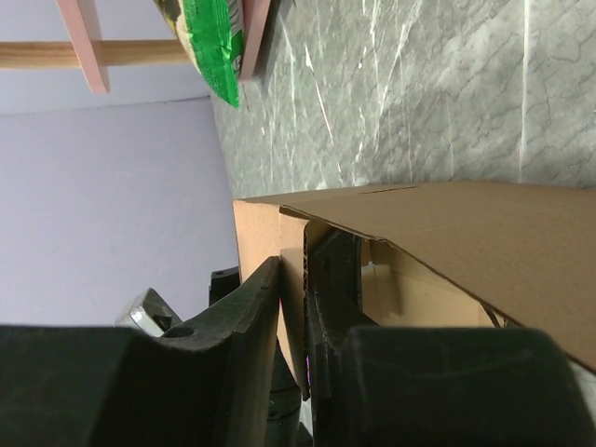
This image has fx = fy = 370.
Between the point at x=378, y=301 and the point at x=182, y=220, the nearer to the camera turns out to be the point at x=378, y=301.
Checking the point at x=417, y=35 against the point at x=269, y=37, the one with less depth is the point at x=417, y=35.
From where the picture was taken, the point at x=261, y=307 is about four inches away.
The point at x=141, y=119 has a depth from the camera of thirty-two inches.
